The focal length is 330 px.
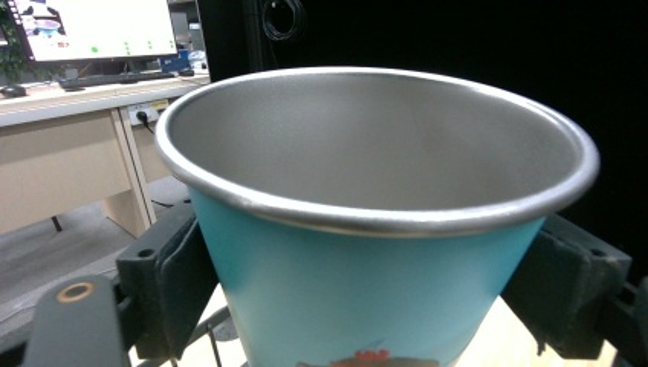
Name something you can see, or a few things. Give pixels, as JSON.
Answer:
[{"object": "cup", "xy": [375, 253]}]

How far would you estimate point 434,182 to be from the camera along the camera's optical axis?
116 millimetres

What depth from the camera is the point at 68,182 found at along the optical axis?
126.4cm

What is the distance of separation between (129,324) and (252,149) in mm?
58

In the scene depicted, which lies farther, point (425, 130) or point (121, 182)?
point (121, 182)

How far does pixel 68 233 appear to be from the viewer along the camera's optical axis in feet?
5.806

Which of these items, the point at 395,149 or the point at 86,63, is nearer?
the point at 395,149

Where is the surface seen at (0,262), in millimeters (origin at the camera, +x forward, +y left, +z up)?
(1567, 1535, -372)

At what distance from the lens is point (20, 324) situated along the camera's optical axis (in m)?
1.224

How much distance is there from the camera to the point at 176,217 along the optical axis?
0.266 feet

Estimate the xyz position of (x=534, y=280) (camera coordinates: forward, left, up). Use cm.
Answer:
(7.6, -4.9, -2.2)

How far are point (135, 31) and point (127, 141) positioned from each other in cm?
61.2

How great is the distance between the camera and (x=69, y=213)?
1959 mm

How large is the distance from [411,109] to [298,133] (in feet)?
0.134

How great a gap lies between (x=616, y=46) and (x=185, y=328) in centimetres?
82.6

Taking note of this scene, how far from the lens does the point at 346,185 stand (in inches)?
5.26

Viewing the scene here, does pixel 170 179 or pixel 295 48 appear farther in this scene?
pixel 170 179

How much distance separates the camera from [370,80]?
11.8 cm
